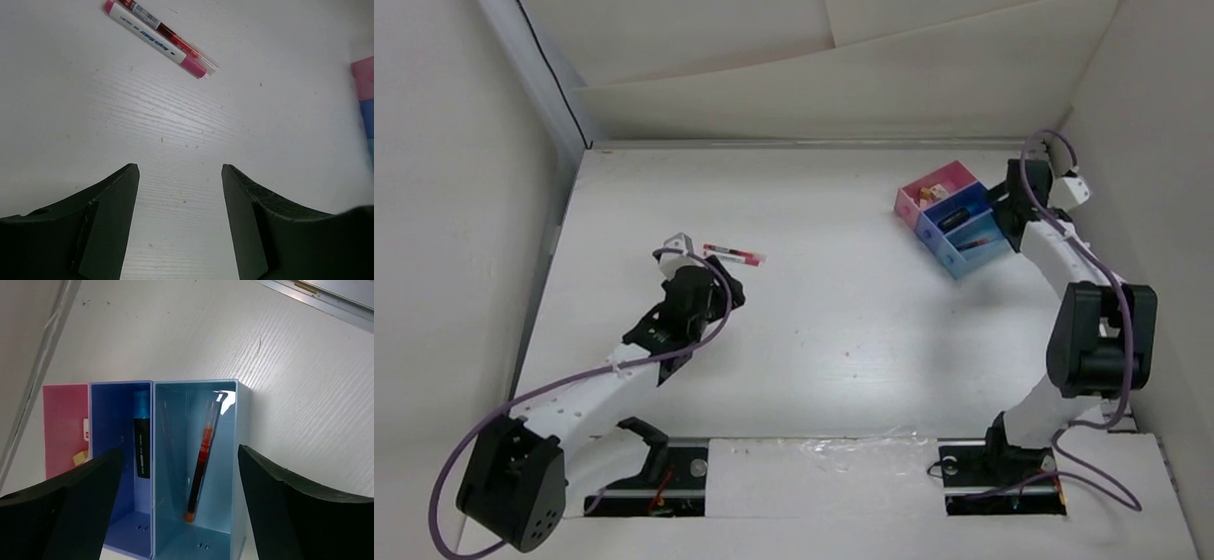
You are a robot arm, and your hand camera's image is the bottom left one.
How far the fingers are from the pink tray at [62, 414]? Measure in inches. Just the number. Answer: 7.6
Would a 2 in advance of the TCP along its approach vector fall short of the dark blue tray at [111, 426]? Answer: yes
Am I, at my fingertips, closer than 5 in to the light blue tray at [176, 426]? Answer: yes
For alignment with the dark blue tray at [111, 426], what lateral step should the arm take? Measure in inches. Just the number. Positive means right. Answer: -3.1
